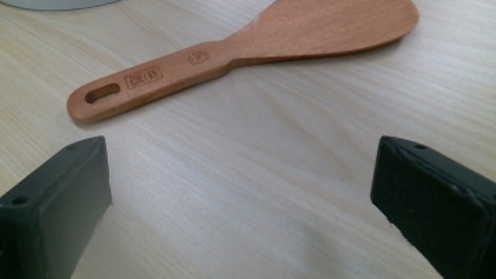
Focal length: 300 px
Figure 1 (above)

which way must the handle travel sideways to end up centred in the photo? Right.
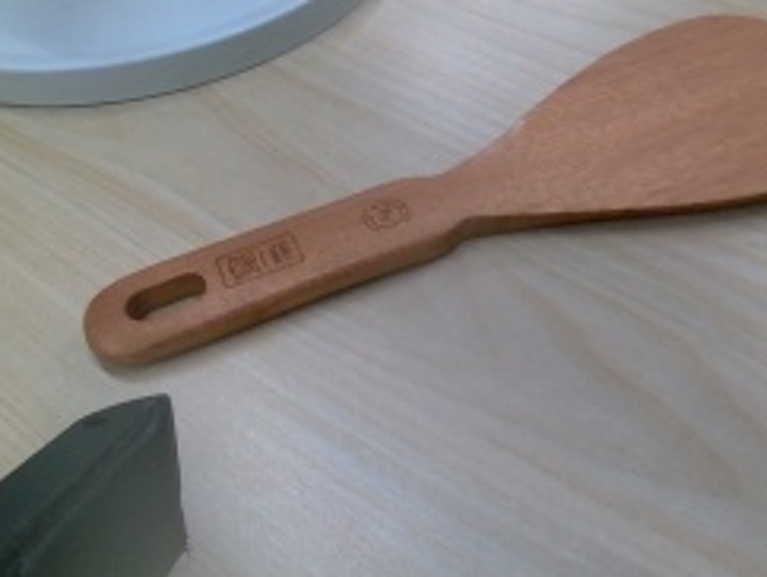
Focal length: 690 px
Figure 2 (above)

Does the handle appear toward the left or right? Left.
